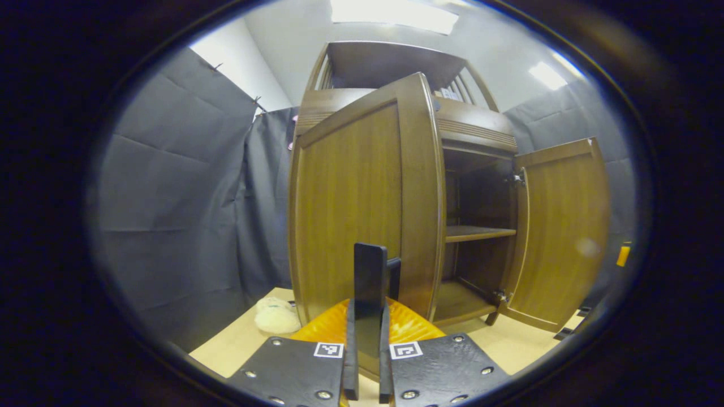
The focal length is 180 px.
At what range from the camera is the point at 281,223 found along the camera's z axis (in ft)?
3.687

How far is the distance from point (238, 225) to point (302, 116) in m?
1.017

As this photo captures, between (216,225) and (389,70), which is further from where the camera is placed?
(216,225)

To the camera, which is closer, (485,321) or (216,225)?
(485,321)

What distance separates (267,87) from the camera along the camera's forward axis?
1730 millimetres

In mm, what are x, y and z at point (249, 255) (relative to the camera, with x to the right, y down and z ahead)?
(-755, 380, 1021)

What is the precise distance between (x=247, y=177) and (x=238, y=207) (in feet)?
0.849

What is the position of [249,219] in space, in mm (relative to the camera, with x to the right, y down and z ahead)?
(-768, 102, 1074)

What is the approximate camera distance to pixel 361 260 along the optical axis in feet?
0.391

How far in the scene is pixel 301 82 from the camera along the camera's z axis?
6.745ft

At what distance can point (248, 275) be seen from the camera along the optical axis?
38.99 inches

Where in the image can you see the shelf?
[478, 232]

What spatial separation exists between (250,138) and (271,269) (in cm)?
114.5

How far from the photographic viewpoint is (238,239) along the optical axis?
99.9 centimetres

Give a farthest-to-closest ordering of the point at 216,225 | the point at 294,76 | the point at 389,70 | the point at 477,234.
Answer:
the point at 294,76 > the point at 216,225 > the point at 389,70 > the point at 477,234

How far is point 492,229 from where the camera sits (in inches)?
17.32

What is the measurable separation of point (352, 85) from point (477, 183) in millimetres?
811

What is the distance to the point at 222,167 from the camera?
3.035ft
